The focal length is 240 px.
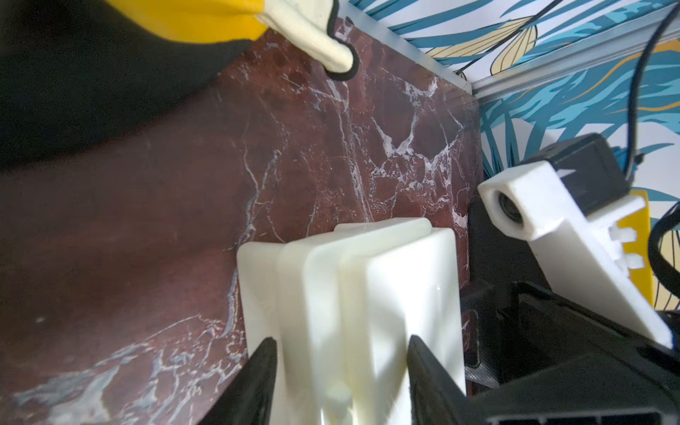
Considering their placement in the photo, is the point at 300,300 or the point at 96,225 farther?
the point at 96,225

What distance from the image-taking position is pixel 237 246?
0.138 metres

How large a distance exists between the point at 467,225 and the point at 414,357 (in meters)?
0.353

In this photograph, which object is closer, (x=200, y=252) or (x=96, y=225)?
(x=96, y=225)

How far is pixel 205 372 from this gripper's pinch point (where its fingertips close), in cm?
8.1

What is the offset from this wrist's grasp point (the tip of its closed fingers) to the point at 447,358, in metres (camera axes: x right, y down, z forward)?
(0.053, 0.017, 0.021)

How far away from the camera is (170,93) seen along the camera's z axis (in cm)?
10.1

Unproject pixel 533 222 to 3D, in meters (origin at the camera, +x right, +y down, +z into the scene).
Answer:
(0.081, 0.004, 0.099)

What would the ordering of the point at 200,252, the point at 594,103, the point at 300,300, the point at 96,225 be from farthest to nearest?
the point at 594,103
the point at 200,252
the point at 96,225
the point at 300,300

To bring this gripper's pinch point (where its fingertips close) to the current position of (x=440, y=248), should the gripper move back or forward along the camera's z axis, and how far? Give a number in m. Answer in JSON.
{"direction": "forward", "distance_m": 0.020}

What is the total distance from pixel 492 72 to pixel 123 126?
21.59 inches

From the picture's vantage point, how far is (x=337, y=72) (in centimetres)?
15.6

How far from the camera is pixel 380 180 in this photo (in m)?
0.232

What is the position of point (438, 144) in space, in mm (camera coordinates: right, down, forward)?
(134, -86, 322)

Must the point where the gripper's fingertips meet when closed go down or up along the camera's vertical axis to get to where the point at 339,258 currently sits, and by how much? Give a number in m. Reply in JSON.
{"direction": "up", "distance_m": 0.035}

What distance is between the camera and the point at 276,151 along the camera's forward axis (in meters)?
0.156

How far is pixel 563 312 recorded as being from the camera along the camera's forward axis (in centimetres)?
12.2

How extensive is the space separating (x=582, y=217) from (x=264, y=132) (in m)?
0.167

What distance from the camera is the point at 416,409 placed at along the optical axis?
0.083 metres

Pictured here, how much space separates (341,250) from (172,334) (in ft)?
0.319

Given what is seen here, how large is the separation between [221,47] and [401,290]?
0.130 m

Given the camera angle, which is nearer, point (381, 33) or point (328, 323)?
point (328, 323)

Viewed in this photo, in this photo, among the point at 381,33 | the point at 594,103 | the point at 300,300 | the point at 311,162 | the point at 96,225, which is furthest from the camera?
the point at 594,103

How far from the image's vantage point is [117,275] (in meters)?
0.103

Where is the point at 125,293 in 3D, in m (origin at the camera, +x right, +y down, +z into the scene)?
(-0.094, 0.033, 0.105)

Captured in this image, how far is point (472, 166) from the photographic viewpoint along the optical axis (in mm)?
409

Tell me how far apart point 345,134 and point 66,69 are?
0.511 ft
